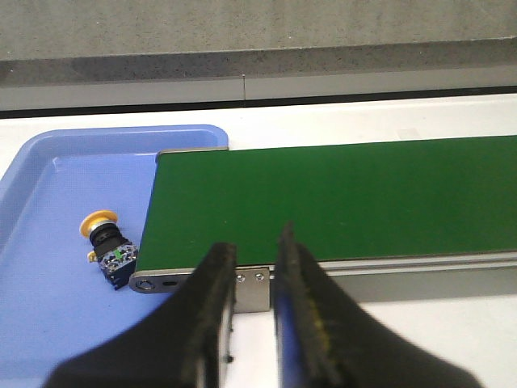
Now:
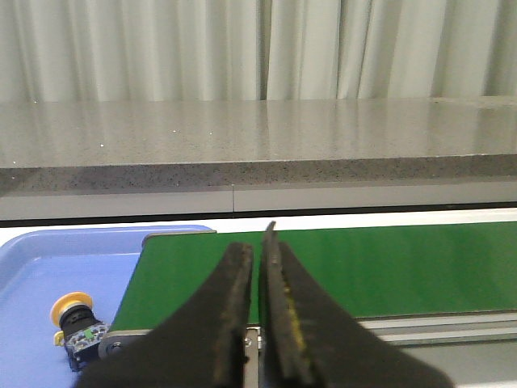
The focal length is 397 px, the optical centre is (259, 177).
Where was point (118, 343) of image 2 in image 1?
[145, 280]
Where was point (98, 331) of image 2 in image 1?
[126, 250]
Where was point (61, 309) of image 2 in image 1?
[90, 226]
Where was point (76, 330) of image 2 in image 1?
[106, 250]
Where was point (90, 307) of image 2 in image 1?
[116, 224]
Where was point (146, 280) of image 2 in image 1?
[164, 208]
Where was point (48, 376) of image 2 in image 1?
[89, 286]
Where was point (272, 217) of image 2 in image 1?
[286, 106]
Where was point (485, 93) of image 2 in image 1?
out of view
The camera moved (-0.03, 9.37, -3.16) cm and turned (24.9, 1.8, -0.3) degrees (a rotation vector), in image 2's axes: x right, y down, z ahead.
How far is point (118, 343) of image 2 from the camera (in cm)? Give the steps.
Same point in image 1: (145, 280)
Lens distortion: small
With the camera's turn undone = (145, 280) rotated by (-24.9, -1.8, 0.3) degrees = (99, 506)
Disparity in y = 506 - 343 = 163 px
Pixels from centre = 506 - 177 = 329 px
Depth = (focal length * move down - pixels from centre * move ahead) / disparity = (397 * 9.37 - 329 * (-3.16)) / 163 = (3719.89 - (-1039.64)) / 163 = 4759.53 / 163 = 29.2 cm
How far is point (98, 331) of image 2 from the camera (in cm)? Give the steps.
Same point in image 1: (126, 250)
Lens distortion: small
With the camera's turn undone = (126, 250) rotated by (-24.9, -1.8, 0.3) degrees = (82, 460)
Disparity in y = 460 - 331 = 129 px
Pixels from centre = 460 - 177 = 283 px
Depth = (focal length * move down - pixels from centre * move ahead) / disparity = (397 * 9.37 - 283 * (-3.16)) / 129 = (3719.89 - (-894.28)) / 129 = 4614.17 / 129 = 35.8 cm
